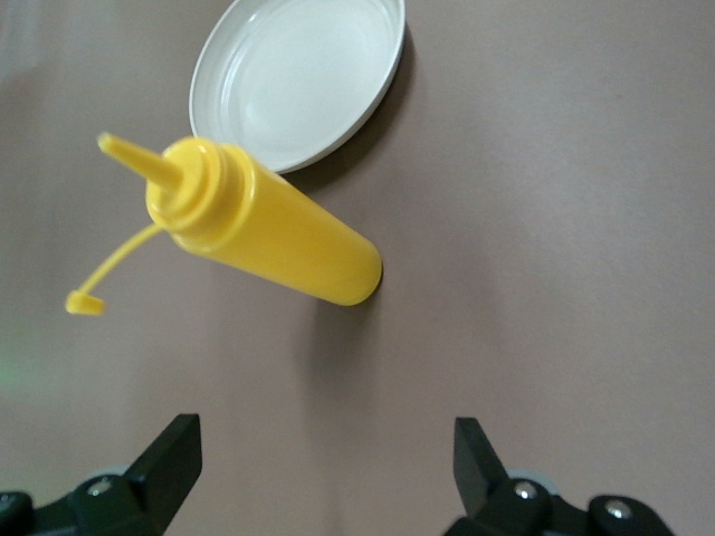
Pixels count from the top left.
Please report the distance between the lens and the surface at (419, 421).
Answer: 10 inches
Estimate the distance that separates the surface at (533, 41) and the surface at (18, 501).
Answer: 13 inches
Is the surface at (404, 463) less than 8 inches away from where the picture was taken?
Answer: no
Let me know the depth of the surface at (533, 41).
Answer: 11 inches
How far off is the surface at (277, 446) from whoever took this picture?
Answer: 12 inches
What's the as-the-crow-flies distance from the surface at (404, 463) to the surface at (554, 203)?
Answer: 7 inches
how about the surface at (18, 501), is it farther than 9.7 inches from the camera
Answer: no
